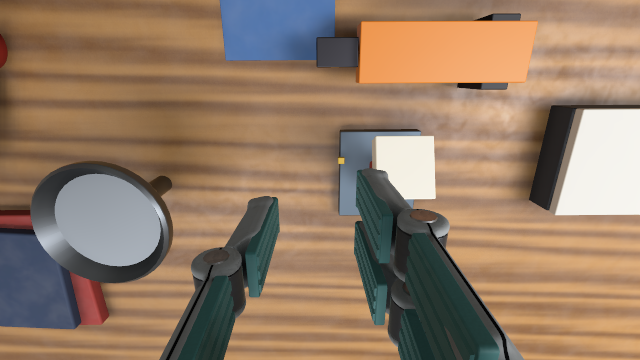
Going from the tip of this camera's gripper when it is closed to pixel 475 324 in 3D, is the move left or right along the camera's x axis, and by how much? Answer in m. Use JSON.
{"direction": "right", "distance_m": 0.028}

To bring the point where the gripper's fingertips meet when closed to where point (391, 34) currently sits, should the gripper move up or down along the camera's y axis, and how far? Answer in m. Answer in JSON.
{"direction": "up", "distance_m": 0.220}

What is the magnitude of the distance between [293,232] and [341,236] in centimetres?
9.7

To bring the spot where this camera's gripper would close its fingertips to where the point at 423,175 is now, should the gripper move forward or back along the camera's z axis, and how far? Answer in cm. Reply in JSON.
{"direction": "forward", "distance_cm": 24.8}

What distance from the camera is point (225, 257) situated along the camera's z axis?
0.092 metres

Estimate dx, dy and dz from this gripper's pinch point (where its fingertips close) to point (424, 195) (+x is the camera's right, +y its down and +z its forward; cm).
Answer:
(13.1, -0.3, 24.7)

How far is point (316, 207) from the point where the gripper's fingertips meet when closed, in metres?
0.463

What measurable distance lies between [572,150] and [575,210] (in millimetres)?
111

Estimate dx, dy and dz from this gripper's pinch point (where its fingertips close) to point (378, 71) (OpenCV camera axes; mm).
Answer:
(83, -175, 298)

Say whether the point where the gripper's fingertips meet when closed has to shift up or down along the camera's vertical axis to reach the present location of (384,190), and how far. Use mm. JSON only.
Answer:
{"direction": "up", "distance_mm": 18}

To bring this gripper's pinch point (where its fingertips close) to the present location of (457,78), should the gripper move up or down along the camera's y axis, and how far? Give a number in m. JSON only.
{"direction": "up", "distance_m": 0.166}

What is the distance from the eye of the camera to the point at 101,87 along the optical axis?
1.684 feet

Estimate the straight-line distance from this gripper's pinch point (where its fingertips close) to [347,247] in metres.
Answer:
0.508

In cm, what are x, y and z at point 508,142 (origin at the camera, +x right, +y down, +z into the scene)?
(34.3, -6.8, 55.2)

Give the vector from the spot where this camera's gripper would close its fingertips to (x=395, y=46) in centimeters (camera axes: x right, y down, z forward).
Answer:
(10.5, -20.6, 28.8)

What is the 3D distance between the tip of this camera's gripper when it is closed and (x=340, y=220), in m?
0.477

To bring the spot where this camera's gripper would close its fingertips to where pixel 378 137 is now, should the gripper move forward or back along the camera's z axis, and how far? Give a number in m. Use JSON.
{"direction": "forward", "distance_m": 0.250}

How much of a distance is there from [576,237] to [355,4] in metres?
0.627

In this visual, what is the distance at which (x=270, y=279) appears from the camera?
0.644 meters

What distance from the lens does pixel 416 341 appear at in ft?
0.264
